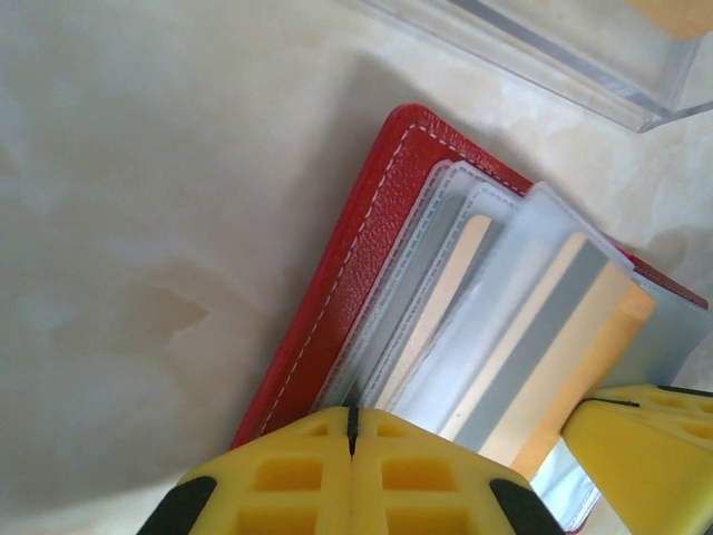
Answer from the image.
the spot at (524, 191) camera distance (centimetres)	9.6
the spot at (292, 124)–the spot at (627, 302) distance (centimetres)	10.4
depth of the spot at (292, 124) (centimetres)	7.7
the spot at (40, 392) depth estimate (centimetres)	7.2
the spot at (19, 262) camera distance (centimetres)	6.5
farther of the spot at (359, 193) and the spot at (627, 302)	spot at (627, 302)
